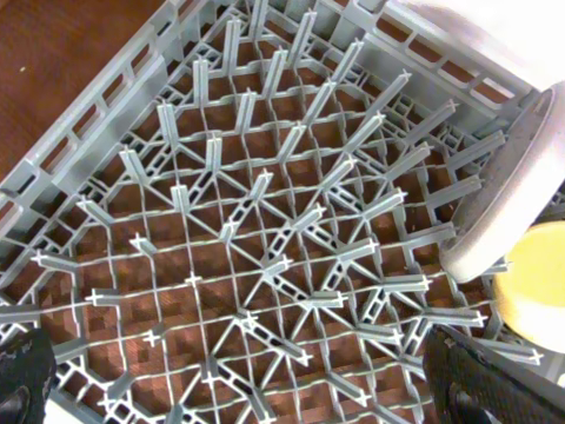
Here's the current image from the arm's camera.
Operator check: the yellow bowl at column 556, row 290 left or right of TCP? right
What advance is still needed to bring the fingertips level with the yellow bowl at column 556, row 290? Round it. 7 inches
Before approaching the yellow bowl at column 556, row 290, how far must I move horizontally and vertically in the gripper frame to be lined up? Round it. right by 10 inches, then down by 5 inches
